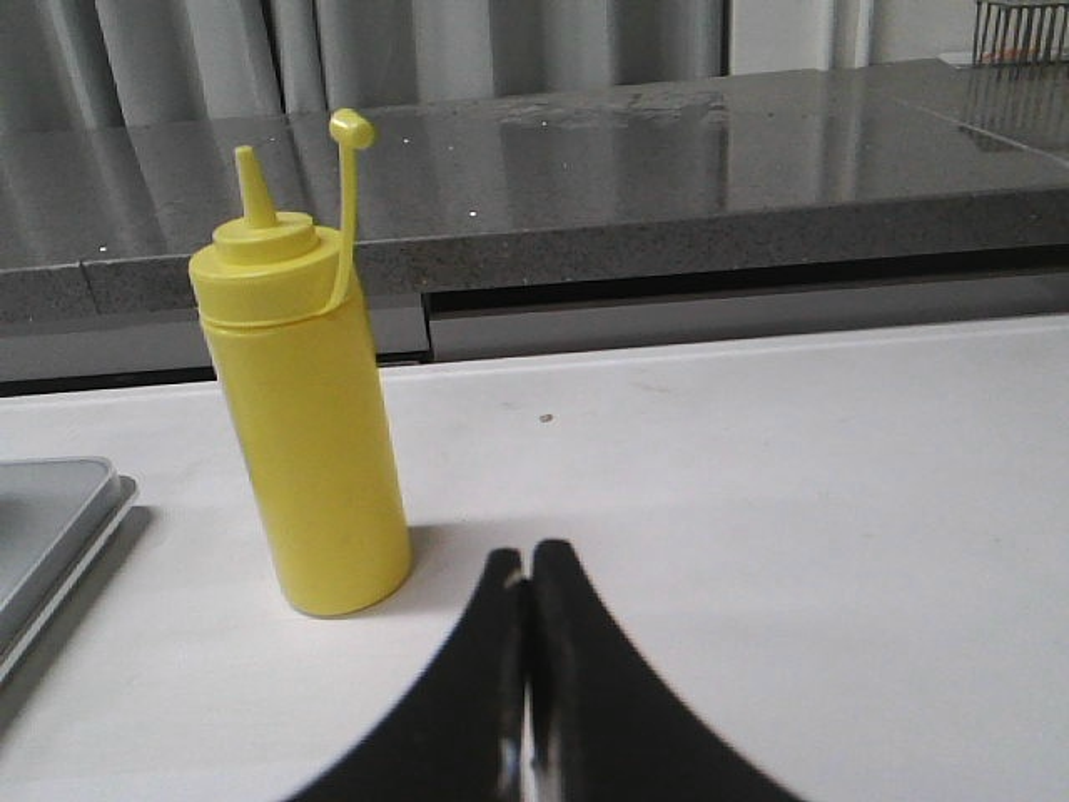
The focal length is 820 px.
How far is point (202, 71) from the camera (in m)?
1.087
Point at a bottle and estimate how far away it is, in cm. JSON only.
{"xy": [279, 296], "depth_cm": 29.0}
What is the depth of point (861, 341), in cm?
56.8
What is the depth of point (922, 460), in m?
0.439
